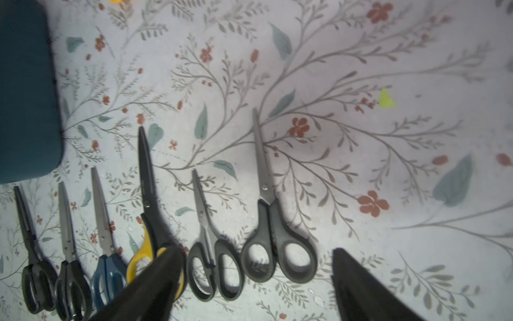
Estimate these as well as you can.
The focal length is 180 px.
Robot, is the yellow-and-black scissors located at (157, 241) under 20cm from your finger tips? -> Yes
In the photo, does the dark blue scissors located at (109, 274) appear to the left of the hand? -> Yes
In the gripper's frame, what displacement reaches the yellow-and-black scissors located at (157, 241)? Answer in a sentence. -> Move the gripper 10.2cm left, 6.9cm down and 6.8cm forward.
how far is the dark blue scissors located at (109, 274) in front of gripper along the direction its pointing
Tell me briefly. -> Roughly 6.6cm.
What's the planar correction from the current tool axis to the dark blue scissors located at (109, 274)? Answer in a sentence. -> The in-plane displacement from the gripper axis to the dark blue scissors located at (109, 274) amounts to 17.0cm left and 12.0cm down.
